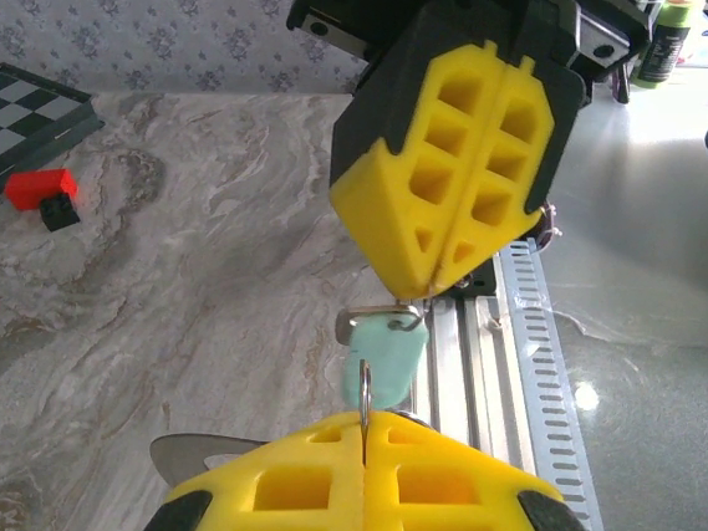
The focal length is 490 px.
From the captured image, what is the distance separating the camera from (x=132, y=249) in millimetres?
502

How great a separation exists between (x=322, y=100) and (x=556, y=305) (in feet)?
1.371

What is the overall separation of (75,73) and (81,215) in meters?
0.372

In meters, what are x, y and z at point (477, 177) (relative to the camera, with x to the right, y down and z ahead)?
(0.031, -0.022, 0.124)

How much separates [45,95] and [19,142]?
0.100 m

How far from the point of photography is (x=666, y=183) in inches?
22.05

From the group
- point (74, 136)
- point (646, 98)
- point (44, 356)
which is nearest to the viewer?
point (44, 356)

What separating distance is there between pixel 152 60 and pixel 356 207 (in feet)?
2.468

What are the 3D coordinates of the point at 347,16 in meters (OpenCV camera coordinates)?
(-0.002, -0.076, 0.148)

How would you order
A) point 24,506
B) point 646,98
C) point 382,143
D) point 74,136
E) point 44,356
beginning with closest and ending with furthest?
point 382,143
point 24,506
point 44,356
point 74,136
point 646,98

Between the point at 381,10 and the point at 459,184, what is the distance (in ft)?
0.199

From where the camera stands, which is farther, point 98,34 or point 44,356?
point 98,34

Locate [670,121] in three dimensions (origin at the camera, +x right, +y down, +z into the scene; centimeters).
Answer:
(41.9, -19.1, 63.7)

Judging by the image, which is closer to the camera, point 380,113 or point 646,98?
point 380,113

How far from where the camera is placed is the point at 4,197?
553 millimetres

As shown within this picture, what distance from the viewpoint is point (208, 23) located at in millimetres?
694

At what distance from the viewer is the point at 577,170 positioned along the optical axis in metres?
0.576

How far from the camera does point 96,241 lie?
1.670 feet

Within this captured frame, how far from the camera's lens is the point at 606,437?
37.7 cm

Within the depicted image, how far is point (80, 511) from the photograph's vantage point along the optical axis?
1.133 feet

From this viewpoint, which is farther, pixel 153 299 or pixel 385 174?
pixel 153 299

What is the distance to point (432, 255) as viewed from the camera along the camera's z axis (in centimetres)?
12.3

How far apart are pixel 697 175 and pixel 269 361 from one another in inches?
21.04
